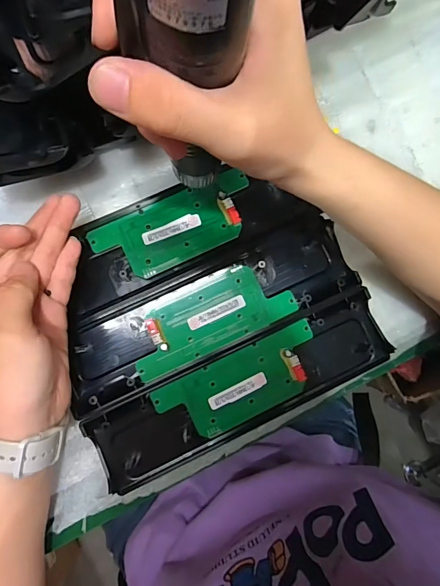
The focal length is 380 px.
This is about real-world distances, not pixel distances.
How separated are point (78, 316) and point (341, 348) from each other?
0.219 metres

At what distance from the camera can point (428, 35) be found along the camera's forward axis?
349 millimetres

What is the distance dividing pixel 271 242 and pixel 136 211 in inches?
4.55

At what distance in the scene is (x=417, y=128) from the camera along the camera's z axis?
1.145 feet

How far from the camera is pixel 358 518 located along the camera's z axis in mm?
246

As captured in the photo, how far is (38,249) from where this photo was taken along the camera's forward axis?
253 millimetres

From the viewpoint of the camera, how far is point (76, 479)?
300mm

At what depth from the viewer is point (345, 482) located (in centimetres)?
28.4

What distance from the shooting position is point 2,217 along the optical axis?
315mm

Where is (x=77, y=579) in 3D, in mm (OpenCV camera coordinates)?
(-376, 756, 1006)

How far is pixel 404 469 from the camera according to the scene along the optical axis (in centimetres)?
110.5

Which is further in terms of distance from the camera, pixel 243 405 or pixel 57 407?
pixel 243 405

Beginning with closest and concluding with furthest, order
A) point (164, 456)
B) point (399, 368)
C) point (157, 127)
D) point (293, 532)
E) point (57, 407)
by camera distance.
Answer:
point (157, 127)
point (57, 407)
point (293, 532)
point (164, 456)
point (399, 368)

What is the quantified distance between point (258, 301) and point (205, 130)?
0.633 feet

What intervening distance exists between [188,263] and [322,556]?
22.4cm

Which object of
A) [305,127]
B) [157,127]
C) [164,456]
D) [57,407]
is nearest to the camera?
[157,127]

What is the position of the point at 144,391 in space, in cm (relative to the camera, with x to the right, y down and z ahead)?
(-5.8, 7.6, 29.5)

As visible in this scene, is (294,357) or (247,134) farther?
(294,357)

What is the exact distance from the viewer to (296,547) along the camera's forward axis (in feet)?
0.847

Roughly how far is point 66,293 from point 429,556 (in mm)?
269

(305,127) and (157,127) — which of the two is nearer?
(157,127)

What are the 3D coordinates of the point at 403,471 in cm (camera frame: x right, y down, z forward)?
(53.1, 51.7, 110.6)

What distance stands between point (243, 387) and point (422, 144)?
0.274m
